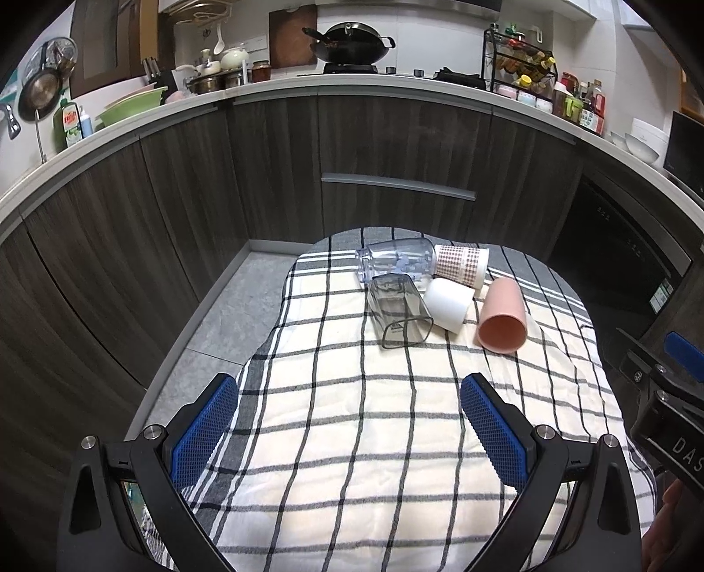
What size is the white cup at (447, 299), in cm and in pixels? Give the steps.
Actual size ~ 6.4 cm
Endpoints: (437, 325), (455, 282)
Size in pixels = sqrt((455 - 437)**2 + (325 - 282)**2) = 47 px
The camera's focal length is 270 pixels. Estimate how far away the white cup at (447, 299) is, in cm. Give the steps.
Distance from the camera = focal length * actual size / size in pixels = 270 * 6.4 / 47 = 36.8 cm
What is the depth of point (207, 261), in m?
0.96
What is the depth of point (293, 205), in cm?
107.9
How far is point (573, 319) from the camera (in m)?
0.38
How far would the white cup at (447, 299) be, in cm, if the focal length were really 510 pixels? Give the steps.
Distance from the camera = focal length * actual size / size in pixels = 510 * 6.4 / 47 = 69.4 cm
